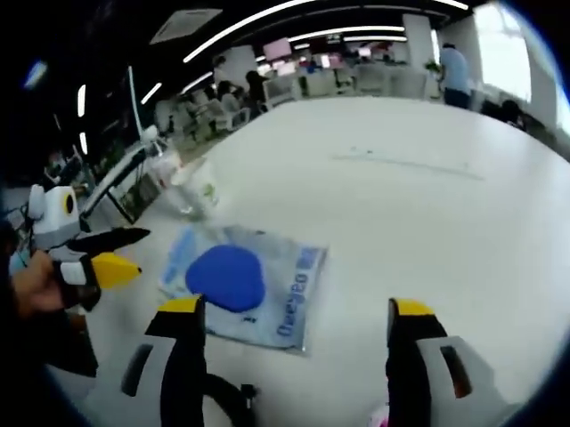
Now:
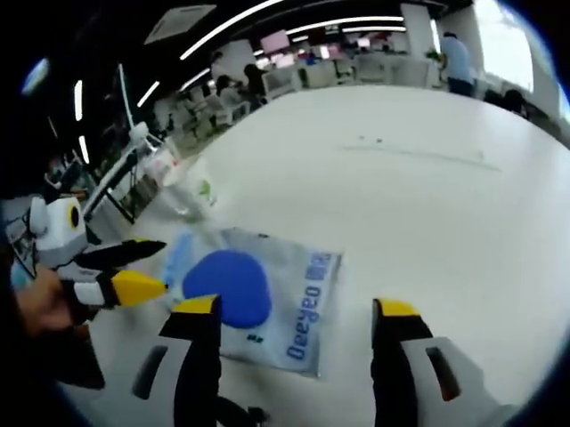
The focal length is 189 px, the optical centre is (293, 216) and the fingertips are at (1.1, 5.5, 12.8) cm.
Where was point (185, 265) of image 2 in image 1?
[188, 258]
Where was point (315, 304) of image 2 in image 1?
[303, 288]
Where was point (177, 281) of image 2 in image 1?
[180, 272]
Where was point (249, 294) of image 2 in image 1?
[246, 282]
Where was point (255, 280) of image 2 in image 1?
[251, 271]
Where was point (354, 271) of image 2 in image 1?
[338, 264]
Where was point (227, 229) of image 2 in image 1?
[228, 227]
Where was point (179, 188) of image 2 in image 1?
[186, 188]
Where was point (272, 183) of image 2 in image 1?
[270, 187]
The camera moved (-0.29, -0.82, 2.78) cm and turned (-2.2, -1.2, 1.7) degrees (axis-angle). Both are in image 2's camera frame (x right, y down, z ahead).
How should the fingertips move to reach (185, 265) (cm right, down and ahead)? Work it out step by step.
In image 1: (188, 258)
Lens distortion: too large to triangulate
Depth by eye ≈ 19.9 cm
Right of the camera ≈ -13.3 cm
Down from the camera ≈ 6.0 cm
Offset = (right, down, depth) - fingertips = (-13.3, 6.0, 19.9) - (1.1, 5.5, 12.8) = (-14.4, 0.5, 7.1) cm
Between the fingers? no
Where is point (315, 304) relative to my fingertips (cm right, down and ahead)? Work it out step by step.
In image 1: (303, 288)
Lens distortion: too large to triangulate
Depth by eye ≈ 12.4 cm
Right of the camera ≈ 1.5 cm
Down from the camera ≈ 6.3 cm
Offset = (right, down, depth) - fingertips = (1.5, 6.3, 12.4) - (1.1, 5.5, 12.8) = (0.4, 0.8, -0.4) cm
Between the fingers? yes
